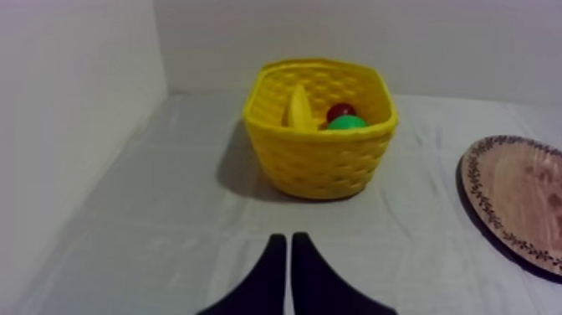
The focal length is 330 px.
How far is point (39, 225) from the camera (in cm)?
33.0
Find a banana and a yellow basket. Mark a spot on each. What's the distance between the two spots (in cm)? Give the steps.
Banana: pixel (298, 107), depth ≈ 51.5 cm
Yellow basket: pixel (322, 159), depth ≈ 34.8 cm
Gap in the image plane ≈ 8.5 cm
Depth gap = 51.5 - 34.8 = 16.7 cm
Total distance = sqrt(gap in the image plane^2 + depth gap^2) = sqrt(8.5^2 + 16.7^2) = 18.7 cm
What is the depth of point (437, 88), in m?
0.621
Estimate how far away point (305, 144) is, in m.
0.336
